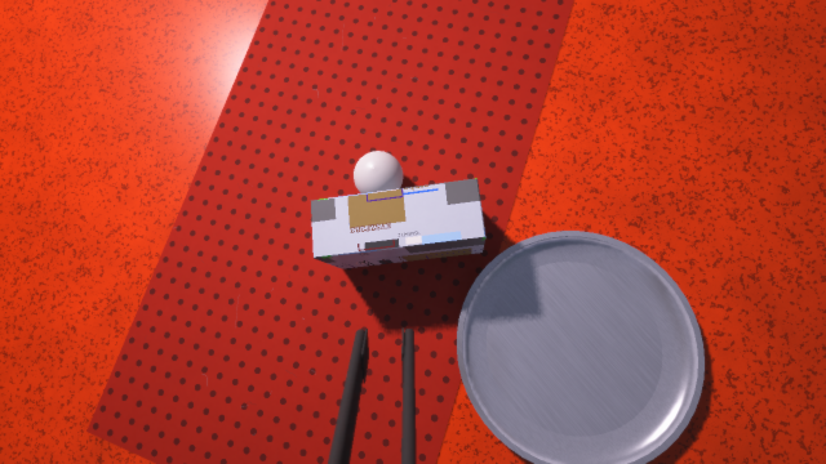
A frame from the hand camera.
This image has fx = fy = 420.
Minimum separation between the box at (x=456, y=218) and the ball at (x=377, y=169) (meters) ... 0.009
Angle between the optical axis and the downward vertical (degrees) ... 13
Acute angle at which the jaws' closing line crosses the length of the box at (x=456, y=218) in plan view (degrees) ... 5
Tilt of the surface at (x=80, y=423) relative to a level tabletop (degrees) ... 1
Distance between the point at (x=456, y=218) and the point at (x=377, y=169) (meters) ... 0.086
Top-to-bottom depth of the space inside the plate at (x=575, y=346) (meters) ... 0.012
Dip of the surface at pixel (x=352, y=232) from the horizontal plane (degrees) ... 0
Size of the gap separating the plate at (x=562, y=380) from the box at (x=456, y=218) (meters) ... 0.011
